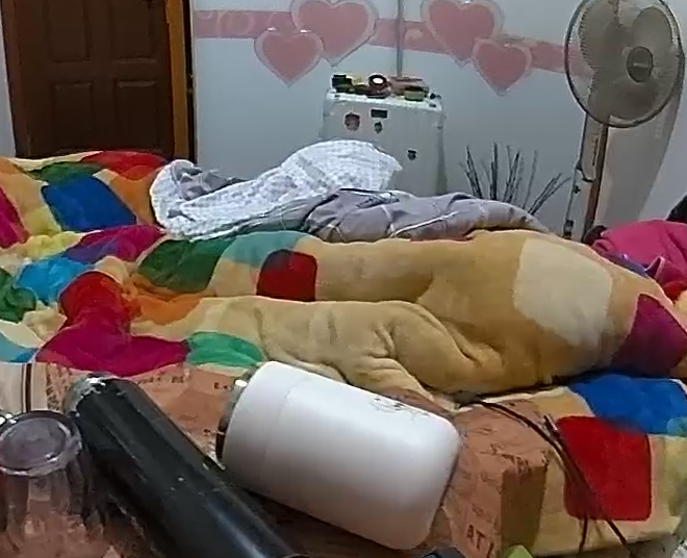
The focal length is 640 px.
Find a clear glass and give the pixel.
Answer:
(43,500)

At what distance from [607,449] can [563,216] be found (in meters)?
1.785

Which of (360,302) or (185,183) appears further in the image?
(185,183)

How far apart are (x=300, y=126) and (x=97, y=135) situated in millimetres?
1107

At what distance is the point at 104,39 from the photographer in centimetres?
254.7

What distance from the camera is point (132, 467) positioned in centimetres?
33.3

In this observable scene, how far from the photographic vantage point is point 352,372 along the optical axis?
0.694 metres

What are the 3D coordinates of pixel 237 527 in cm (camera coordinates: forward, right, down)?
(29.8, -4.9, 12.2)

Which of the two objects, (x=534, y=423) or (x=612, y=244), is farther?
(x=612, y=244)

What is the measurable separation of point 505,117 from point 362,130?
614 mm

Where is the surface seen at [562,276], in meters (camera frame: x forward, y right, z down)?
(0.718, 0.257, -0.010)

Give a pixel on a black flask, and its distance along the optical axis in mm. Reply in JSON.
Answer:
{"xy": [183, 508], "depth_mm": 307}

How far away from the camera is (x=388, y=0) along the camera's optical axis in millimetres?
2013

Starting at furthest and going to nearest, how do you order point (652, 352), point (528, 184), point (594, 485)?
point (528, 184) → point (652, 352) → point (594, 485)

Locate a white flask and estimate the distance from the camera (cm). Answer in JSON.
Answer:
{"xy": [335, 452], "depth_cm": 34.6}

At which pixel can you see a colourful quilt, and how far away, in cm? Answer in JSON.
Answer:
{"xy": [153, 290], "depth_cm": 82.4}

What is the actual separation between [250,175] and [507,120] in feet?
3.051

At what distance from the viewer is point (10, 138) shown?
2.685 m

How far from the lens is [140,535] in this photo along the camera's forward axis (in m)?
0.323

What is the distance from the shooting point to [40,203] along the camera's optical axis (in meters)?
0.975

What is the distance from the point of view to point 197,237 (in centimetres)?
96.2
